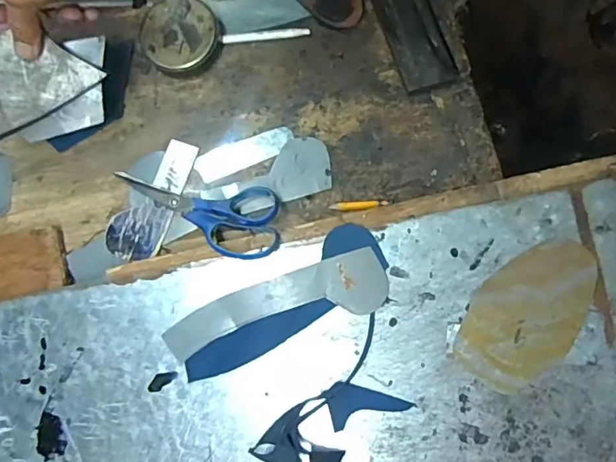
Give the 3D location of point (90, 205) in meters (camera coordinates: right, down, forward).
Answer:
(-0.215, -0.026, 0.520)

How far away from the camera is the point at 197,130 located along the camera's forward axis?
52.1 centimetres

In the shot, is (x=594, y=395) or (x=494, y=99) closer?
(x=594, y=395)

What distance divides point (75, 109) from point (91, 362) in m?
0.230

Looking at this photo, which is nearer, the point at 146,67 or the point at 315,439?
the point at 315,439

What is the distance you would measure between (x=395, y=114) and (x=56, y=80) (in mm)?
307

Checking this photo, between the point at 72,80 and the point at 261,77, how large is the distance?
0.567 feet

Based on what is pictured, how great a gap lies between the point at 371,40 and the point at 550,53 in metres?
1.095

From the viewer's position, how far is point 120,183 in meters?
0.519

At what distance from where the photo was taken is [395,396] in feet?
1.486

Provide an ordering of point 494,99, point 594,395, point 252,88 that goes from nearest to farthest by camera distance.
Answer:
point 594,395 → point 252,88 → point 494,99

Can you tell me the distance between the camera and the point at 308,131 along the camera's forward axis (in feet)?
1.683

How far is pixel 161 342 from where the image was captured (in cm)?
47.4

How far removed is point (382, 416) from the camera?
1.485ft

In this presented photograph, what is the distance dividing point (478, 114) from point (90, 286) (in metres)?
0.408

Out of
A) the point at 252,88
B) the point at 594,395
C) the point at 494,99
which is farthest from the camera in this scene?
the point at 494,99

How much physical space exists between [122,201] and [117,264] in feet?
0.210

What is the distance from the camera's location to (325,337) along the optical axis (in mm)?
462

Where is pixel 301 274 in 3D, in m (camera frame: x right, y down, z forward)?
(-0.006, 0.040, 0.470)

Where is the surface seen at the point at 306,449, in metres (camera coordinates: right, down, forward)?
(-0.001, 0.189, 0.447)

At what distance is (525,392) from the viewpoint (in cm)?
44.3

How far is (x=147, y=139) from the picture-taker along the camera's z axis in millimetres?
523

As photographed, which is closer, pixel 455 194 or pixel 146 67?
pixel 455 194
